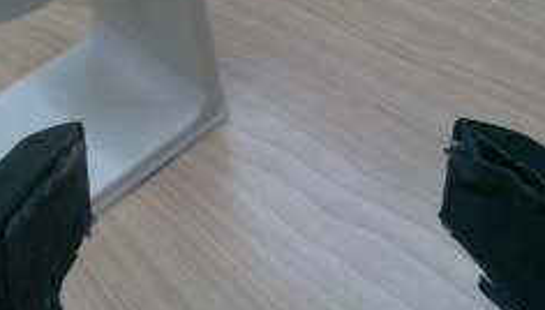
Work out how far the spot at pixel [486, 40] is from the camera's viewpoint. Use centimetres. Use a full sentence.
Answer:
The depth of the spot at pixel [486, 40] is 28.8 centimeters.
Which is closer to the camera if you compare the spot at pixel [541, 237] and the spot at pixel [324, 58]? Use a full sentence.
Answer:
Between the spot at pixel [541, 237] and the spot at pixel [324, 58], the lens is nearest to the spot at pixel [541, 237].
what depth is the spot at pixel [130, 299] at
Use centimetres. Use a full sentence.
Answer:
In this image, the depth of the spot at pixel [130, 299] is roughly 20.2 centimeters.
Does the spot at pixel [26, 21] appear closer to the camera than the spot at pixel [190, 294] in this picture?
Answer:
No.
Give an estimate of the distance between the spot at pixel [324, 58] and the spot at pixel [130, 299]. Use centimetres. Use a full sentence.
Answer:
Taking depth into account, the spot at pixel [324, 58] and the spot at pixel [130, 299] are 16.4 centimeters apart.
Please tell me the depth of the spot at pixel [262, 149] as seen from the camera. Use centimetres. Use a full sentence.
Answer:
By my estimate, the spot at pixel [262, 149] is 24.7 centimeters from the camera.
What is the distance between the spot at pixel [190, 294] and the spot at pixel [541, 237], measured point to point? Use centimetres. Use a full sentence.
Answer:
The spot at pixel [190, 294] and the spot at pixel [541, 237] are 15.0 centimeters apart.
